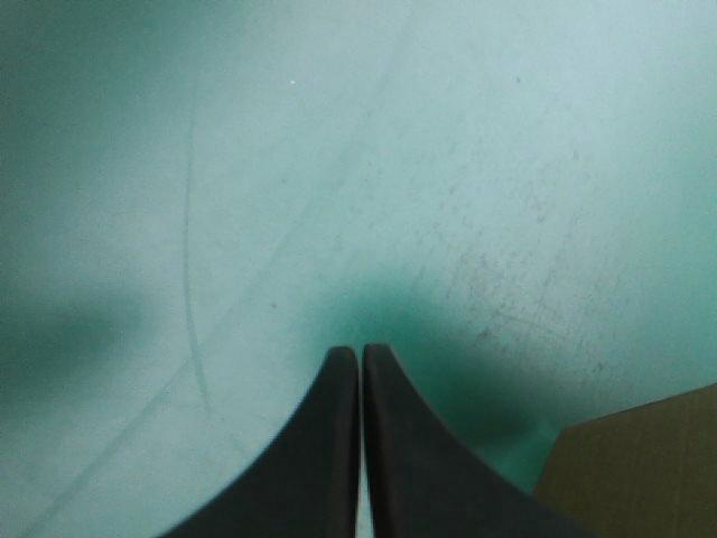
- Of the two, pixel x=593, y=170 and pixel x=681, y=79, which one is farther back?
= pixel x=681, y=79
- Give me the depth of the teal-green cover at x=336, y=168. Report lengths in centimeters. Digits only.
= 24
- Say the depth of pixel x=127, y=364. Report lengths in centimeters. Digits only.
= 19
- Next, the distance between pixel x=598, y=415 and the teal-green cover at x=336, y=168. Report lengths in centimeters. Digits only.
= 24
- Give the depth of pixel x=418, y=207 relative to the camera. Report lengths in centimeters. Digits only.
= 27
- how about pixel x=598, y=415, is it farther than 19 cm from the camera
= Yes.
